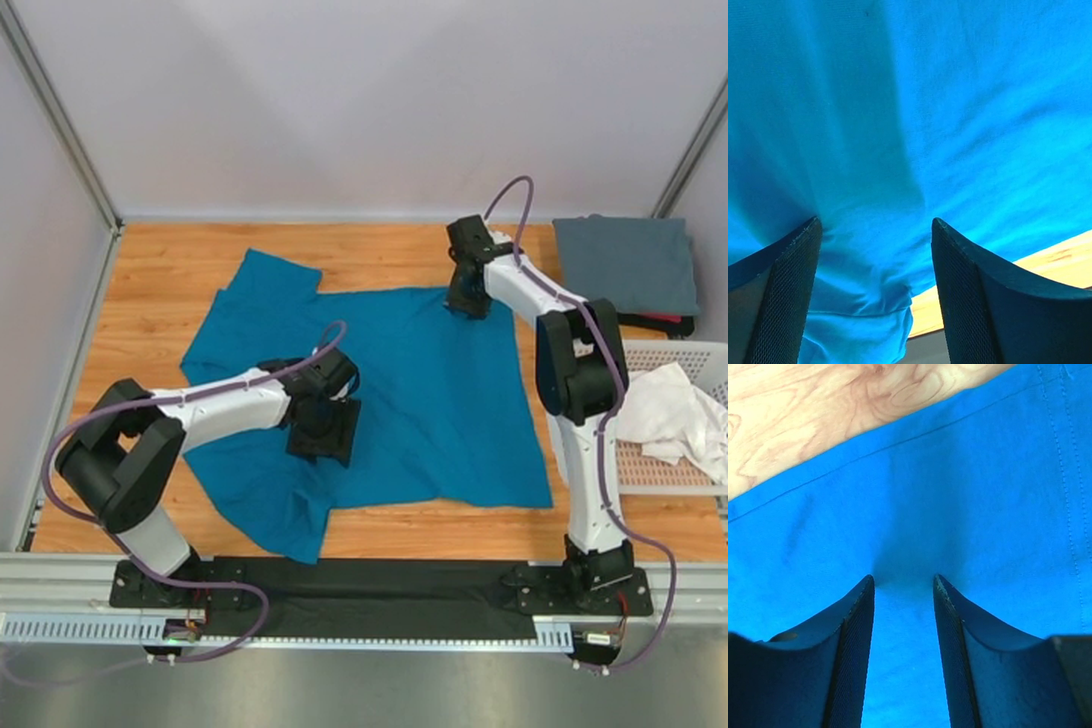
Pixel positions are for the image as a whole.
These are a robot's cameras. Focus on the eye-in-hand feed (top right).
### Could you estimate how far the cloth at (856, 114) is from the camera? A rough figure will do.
12 cm.

